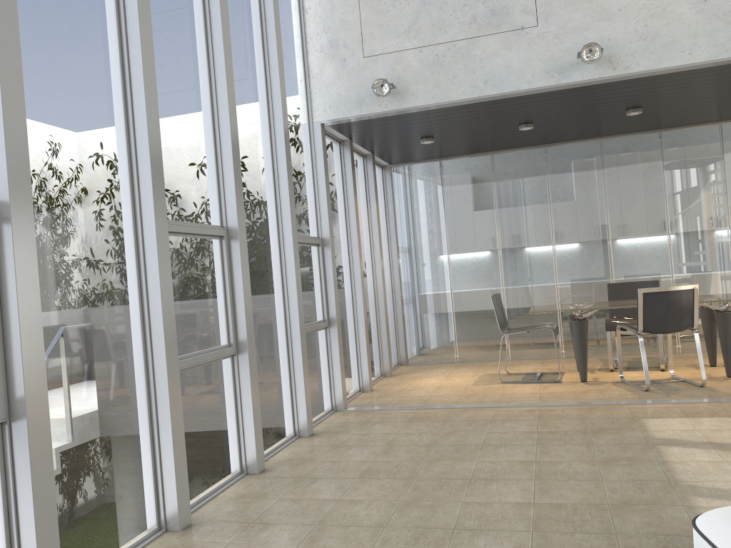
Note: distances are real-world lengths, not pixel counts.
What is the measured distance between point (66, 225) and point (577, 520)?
2697 mm

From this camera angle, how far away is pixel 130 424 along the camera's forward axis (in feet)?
10.2

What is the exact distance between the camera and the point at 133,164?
10.7 ft

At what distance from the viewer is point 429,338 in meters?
8.43

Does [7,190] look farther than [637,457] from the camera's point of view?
No

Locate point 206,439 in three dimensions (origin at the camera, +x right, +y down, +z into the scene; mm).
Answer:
(-943, 986, 3760)

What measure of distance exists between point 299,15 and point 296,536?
4.66 m

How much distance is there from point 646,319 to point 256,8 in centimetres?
424

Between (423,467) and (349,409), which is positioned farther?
(349,409)

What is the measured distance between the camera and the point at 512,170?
8.11 meters

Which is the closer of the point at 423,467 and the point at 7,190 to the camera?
the point at 7,190

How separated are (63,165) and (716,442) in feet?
13.3

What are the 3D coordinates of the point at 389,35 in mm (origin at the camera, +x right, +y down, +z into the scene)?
(215, -2148, 5695)

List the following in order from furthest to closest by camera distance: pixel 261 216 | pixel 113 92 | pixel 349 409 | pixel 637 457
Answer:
1. pixel 349 409
2. pixel 261 216
3. pixel 637 457
4. pixel 113 92

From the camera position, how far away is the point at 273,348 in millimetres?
4757

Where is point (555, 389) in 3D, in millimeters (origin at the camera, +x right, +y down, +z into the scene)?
(1809, 1107, 6041)

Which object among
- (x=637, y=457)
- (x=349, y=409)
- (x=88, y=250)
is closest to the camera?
(x=88, y=250)

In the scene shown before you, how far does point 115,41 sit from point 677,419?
4426mm

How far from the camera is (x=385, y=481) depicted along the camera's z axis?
3.75 m

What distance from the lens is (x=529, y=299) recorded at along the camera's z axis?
8.07m

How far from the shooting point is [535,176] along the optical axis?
8.01 m

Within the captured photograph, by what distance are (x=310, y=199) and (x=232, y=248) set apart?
69.6 inches

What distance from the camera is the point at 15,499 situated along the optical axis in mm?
2376
